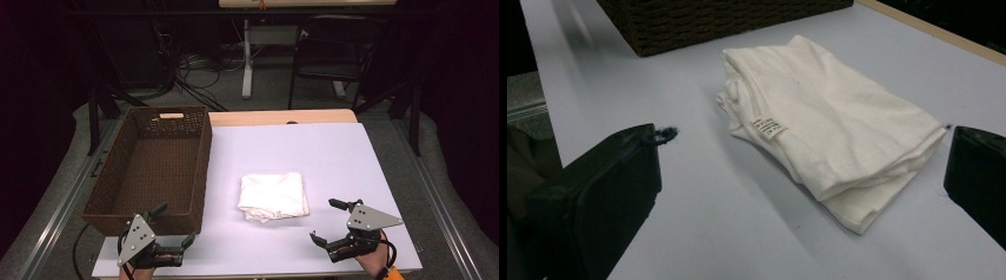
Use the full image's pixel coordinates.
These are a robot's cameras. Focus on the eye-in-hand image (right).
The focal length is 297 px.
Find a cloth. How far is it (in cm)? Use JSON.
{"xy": [829, 117], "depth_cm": 23.1}
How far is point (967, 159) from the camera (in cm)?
8.1
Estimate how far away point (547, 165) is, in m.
0.309
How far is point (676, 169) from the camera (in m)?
0.232
